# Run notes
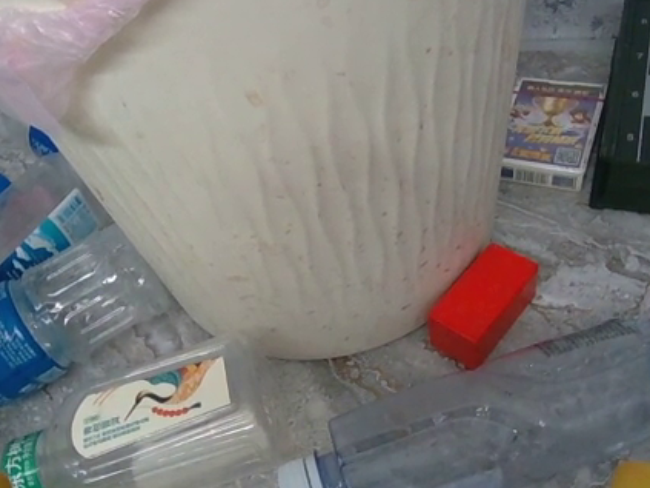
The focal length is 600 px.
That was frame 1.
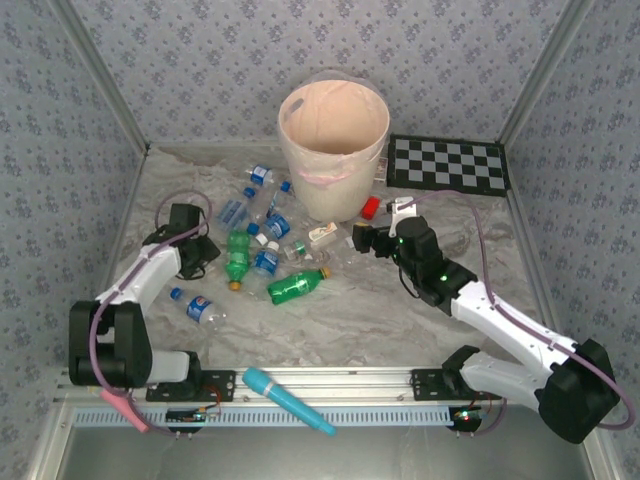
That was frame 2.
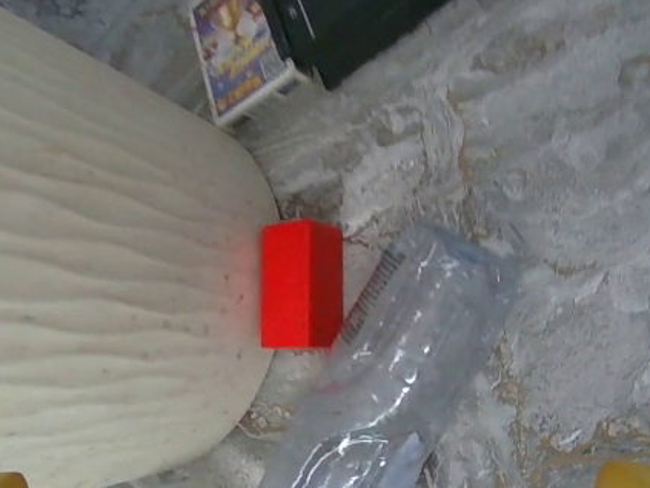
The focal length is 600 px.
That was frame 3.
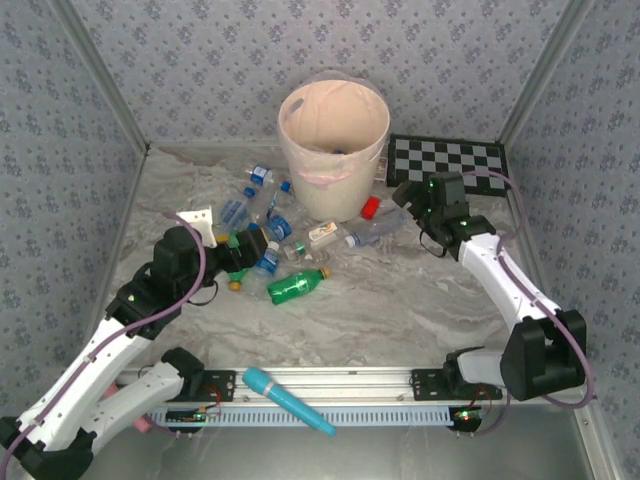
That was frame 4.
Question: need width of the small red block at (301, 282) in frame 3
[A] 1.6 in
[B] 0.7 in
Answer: A

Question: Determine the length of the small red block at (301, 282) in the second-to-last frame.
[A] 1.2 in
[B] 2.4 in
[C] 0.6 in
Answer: B

